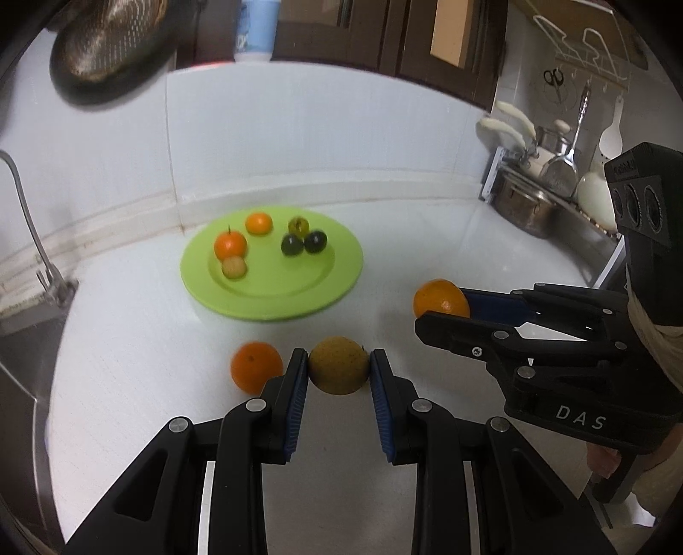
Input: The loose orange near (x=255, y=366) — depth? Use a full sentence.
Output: From the lens, the loose orange near (x=255, y=366) is about 17.4 centimeters away.
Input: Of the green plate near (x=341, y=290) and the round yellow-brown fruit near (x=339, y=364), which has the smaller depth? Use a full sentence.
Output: Out of the green plate near (x=341, y=290) and the round yellow-brown fruit near (x=339, y=364), closest to the camera is the round yellow-brown fruit.
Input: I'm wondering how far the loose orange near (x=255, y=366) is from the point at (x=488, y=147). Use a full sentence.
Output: Going straight from the point at (x=488, y=147) to the loose orange near (x=255, y=366) covers 71.4 centimeters.
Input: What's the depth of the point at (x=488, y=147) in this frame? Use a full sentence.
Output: The point at (x=488, y=147) appears at a camera distance of 52.8 centimeters.
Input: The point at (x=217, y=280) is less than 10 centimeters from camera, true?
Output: Nope.
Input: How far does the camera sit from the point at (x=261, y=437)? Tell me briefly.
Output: The point at (x=261, y=437) sits 6.8 centimeters from the camera.
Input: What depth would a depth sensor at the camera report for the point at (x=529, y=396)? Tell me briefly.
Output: The depth of the point at (x=529, y=396) is 6.4 centimeters.
